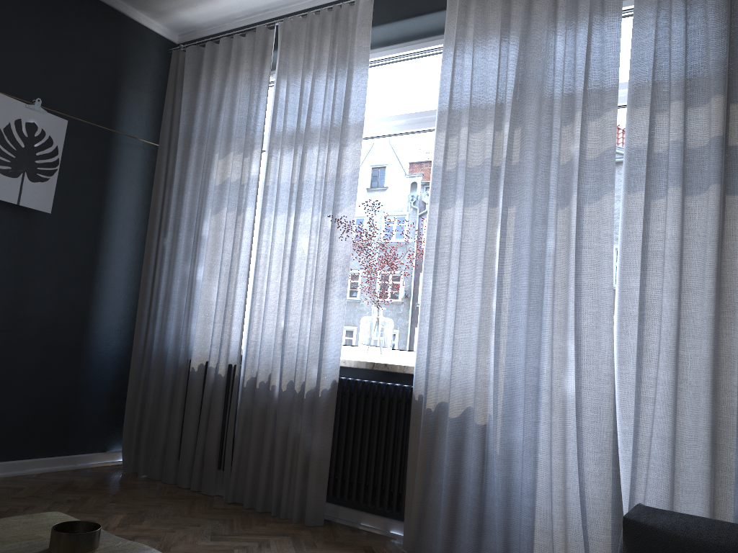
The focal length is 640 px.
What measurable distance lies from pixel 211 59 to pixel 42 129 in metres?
1.11

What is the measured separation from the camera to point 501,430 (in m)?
2.67

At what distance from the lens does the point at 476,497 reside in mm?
2694

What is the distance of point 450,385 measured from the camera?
285cm

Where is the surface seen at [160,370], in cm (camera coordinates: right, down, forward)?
(-130, 52, 399)

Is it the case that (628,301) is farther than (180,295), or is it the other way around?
(180,295)

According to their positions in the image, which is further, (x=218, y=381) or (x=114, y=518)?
(x=218, y=381)

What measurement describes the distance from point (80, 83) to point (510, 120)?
8.91 feet

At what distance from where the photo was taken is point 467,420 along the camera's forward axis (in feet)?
9.26

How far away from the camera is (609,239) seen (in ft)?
8.50

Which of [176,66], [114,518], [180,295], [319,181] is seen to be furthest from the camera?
[176,66]

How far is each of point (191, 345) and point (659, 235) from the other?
268cm

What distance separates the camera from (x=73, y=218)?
3.95 meters

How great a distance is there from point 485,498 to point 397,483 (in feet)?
1.50

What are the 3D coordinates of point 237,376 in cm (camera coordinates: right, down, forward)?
(-73, 50, 356)

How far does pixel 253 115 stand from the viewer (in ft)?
12.4

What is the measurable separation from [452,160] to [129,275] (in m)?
2.44

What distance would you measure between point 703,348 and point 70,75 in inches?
148

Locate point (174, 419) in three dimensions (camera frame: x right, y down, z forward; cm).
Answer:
(-116, 79, 381)

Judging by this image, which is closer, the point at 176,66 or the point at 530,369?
the point at 530,369

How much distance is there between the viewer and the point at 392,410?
10.0ft

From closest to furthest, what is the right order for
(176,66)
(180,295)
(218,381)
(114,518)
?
1. (114,518)
2. (218,381)
3. (180,295)
4. (176,66)

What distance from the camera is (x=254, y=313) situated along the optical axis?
353cm
